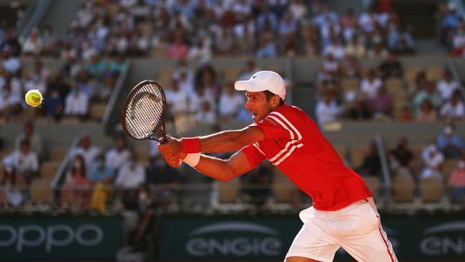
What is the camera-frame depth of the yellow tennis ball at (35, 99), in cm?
652.7
